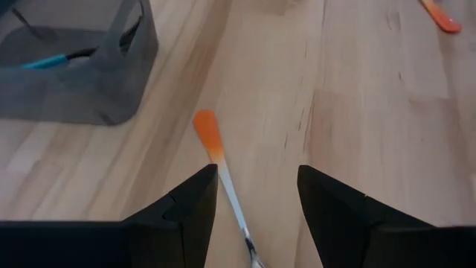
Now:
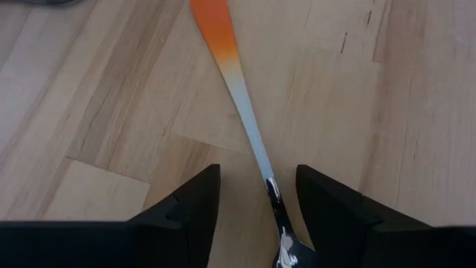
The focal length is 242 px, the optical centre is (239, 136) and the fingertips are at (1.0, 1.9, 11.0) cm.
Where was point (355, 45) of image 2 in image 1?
[292, 141]
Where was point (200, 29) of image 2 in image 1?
[199, 137]
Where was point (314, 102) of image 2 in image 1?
[269, 178]
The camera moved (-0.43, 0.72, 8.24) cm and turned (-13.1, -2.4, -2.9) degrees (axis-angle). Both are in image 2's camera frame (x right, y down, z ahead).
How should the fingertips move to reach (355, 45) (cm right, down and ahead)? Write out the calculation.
Same point in image 1: (292, 141)
Lens distortion: small
Without the rotation = (292, 141) rotated by (13.1, 2.4, 2.9) degrees = (305, 88)
Parallax in x = 305 - 355 = -50 px
Pixels from centre = 305 - 239 = 66 px
Depth = (focal length * move right - pixels from centre * move ahead) / parallax = (242 * (-0.43) - 66 * 8.24) / (-50) = (-104.06 - 543.84) / (-50) = -647.9 / (-50) = 13.0 cm
Right of the camera = (x - centre x) * depth / focal length = (355 - 239) * 13.0 / 242 = 6.2 cm
Down from the camera = (y - centre y) * depth / focal length = (45 - 136) * 13.0 / 242 = -4.9 cm
Offset = (right, down, depth) - fingertips = (6.2, -4.9, 13.0) - (1.0, 1.9, 11.0) = (5.2, -6.8, 2.0) cm
Between the fingers? no
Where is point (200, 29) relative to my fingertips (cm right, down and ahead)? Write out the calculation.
Same point in image 1: (199, 137)
Lens distortion: small
Without the rotation = (199, 137) rotated by (13.1, 2.4, 2.9) degrees = (210, 79)
Parallax in y = 79 - 29 = 50 px
Pixels from centre = 79 - 136 = -57 px
Depth = (focal length * move down - pixels from centre * move ahead) / parallax = (242 * 0.72 - (-57) * 8.24) / 50 = (174.24 - (-469.68)) / 50 = 643.92 / 50 = 12.9 cm
Right of the camera = (x - centre x) * depth / focal length = (200 - 239) * 12.9 / 242 = -2.1 cm
Down from the camera = (y - centre y) * depth / focal length = (29 - 136) * 12.9 / 242 = -5.7 cm
Offset = (right, down, depth) - fingertips = (-2.1, -5.7, 12.9) - (1.0, 1.9, 11.0) = (-3.1, -7.6, 1.9) cm
Between the fingers? no
